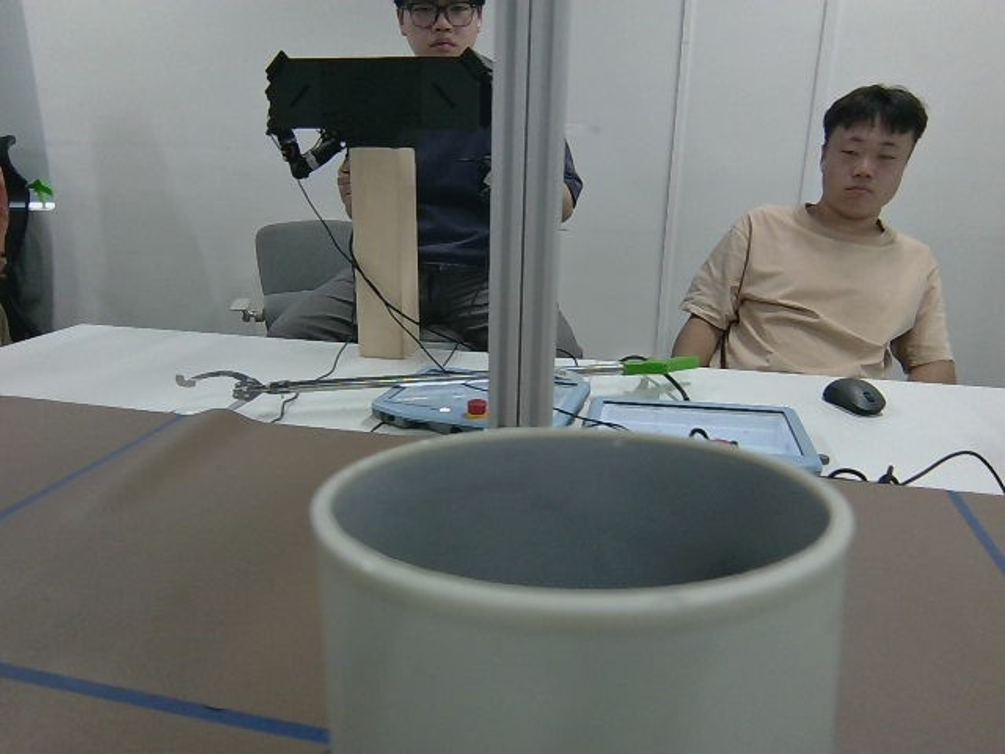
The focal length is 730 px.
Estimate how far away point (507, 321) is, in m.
0.683
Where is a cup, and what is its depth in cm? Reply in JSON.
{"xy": [542, 592], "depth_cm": 8.4}
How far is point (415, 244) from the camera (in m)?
1.410
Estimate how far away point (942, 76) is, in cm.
221.7
